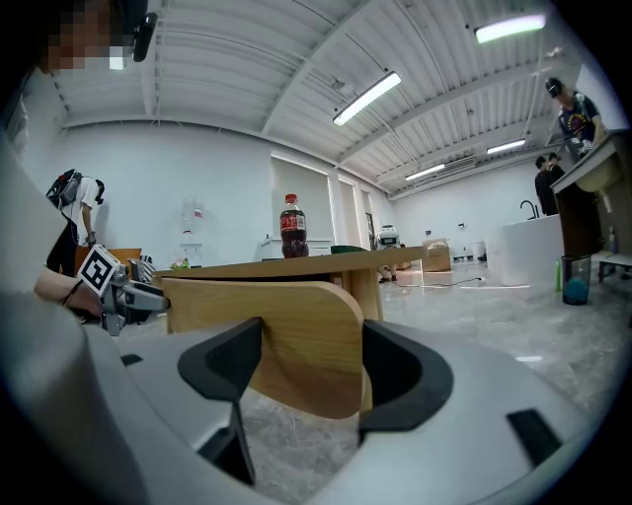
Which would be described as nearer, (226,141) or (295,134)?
(226,141)

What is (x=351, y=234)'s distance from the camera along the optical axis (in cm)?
374.9

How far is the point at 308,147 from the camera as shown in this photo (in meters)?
2.827

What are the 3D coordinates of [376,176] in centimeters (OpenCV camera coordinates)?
(202.8, -231.1, 428.3)

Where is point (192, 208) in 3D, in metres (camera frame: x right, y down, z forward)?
(-1.403, -0.463, 1.427)

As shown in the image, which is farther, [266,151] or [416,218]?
[416,218]

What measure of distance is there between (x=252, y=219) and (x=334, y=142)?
2.424 metres

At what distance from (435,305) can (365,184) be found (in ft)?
13.929

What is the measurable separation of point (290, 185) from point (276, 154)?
2.298 ft

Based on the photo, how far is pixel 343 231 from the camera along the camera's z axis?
3.337 m

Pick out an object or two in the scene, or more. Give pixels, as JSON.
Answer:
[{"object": "panel", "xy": [287, 326]}]

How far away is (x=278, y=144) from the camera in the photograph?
8.478 ft

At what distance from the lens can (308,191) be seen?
3075 mm

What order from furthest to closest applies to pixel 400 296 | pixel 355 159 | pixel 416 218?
1. pixel 416 218
2. pixel 355 159
3. pixel 400 296

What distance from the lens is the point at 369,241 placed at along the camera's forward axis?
3.960 metres

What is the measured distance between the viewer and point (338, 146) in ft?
9.748

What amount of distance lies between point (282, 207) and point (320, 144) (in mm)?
1706

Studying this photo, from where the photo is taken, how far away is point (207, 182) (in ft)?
5.786
